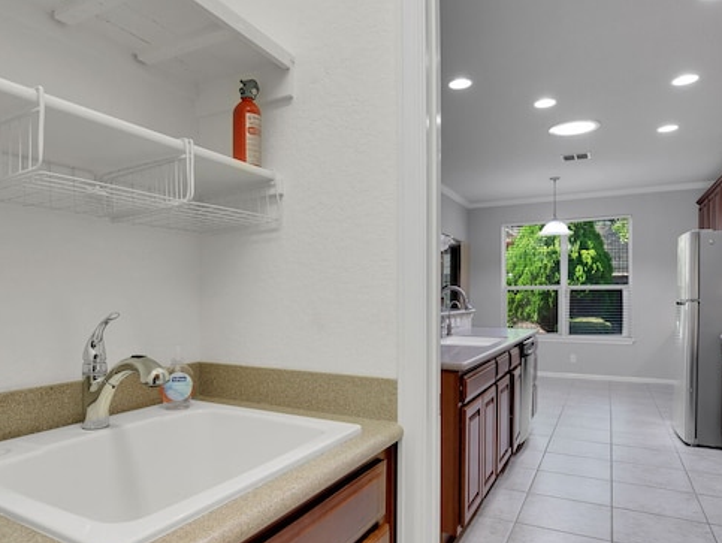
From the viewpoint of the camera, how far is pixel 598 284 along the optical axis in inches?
263

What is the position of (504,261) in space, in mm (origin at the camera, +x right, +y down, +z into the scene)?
(2019, -134, 7136)

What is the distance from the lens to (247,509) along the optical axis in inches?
26.1

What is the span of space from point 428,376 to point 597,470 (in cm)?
259

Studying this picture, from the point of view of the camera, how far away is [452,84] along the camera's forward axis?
330 cm

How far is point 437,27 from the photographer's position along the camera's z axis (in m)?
1.30

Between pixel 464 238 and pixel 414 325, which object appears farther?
pixel 464 238

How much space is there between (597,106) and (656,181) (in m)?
3.02

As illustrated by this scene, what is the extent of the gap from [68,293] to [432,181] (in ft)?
3.01

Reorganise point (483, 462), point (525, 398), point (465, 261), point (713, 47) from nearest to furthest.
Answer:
point (483, 462) → point (713, 47) → point (525, 398) → point (465, 261)

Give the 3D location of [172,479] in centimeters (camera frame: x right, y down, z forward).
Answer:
(-45, 49, 112)

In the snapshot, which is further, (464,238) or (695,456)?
(464,238)

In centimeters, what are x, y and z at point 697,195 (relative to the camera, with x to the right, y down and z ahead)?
(398, -89, 616)

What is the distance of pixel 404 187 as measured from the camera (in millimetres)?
1195

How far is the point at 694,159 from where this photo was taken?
5081 mm

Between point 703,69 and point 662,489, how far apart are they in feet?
8.12

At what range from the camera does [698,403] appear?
375 centimetres

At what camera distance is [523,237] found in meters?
7.09

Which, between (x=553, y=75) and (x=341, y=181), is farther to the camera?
(x=553, y=75)

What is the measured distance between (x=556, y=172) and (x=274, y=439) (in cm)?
521

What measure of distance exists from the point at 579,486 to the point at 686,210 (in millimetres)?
4671

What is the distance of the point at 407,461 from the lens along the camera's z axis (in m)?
1.18

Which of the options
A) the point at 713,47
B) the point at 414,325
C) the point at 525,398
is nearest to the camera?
the point at 414,325
